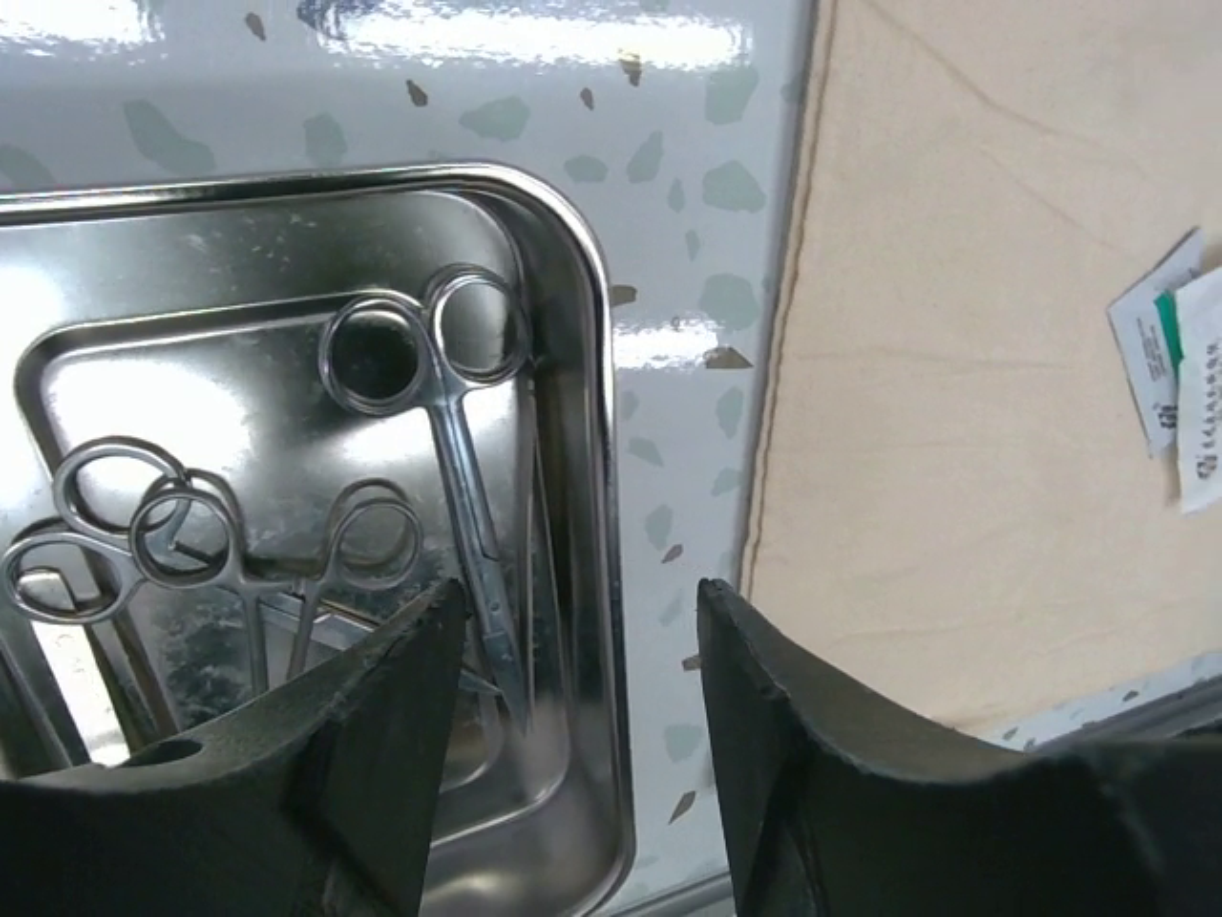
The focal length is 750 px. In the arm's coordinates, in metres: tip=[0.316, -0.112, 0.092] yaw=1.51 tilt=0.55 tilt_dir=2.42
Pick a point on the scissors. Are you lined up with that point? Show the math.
Scissors: at (440, 383)
Where the gripper would land: (496, 449)
Offset right in the picture: about -0.014 m
Offset up in the picture: about 0.022 m
Picture right, in the arm's axes = (cos(yaw), sin(yaw)) = (cos(1.51), sin(1.51)) = (0.061, 0.998)
Picture up, in the arm's axes = (-sin(yaw), cos(yaw)) = (-0.998, 0.061)
Move = offset right * picture right + offset up * picture up = -0.014 * (0.061, 0.998) + 0.022 * (-0.998, 0.061) = (-0.023, -0.013) m
Goal = tip + move = (0.316, -0.112) + (-0.023, -0.013) = (0.293, -0.125) m
Length of the move = sqrt((-0.023)^2 + (-0.013)^2) = 0.026 m
Lined up (within 0.02 m)? 0.026 >= 0.02, so no
